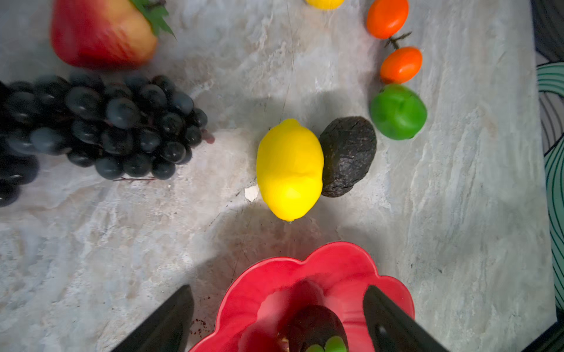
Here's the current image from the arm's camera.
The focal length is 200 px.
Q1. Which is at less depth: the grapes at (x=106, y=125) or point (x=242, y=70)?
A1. the grapes at (x=106, y=125)

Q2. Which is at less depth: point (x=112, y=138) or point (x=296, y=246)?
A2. point (x=112, y=138)

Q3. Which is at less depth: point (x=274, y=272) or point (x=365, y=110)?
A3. point (x=274, y=272)

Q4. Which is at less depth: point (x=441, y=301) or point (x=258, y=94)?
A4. point (x=258, y=94)

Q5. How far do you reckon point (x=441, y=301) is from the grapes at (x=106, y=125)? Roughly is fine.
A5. about 45 cm

